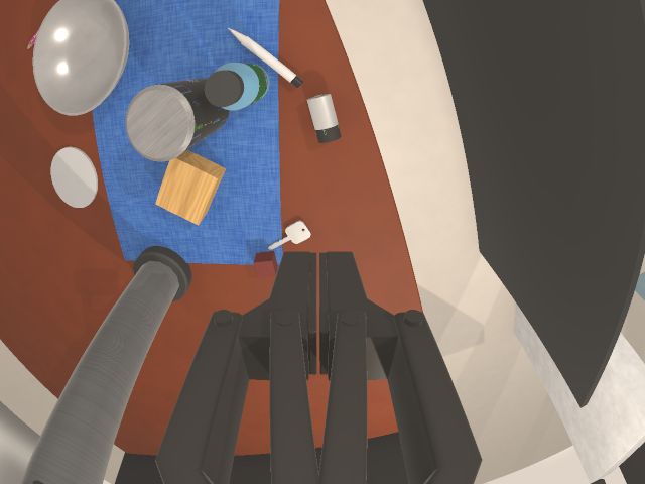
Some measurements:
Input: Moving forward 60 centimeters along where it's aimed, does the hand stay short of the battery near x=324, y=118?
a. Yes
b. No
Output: b.
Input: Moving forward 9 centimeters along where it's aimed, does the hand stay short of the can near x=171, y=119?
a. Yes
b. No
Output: a.
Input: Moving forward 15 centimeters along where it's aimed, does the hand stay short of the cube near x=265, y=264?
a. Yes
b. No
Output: a.
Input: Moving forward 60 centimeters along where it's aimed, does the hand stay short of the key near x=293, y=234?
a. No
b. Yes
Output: a.
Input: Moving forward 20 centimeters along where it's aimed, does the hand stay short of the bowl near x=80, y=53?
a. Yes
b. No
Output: a.
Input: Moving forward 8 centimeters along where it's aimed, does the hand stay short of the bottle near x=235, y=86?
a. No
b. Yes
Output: b.
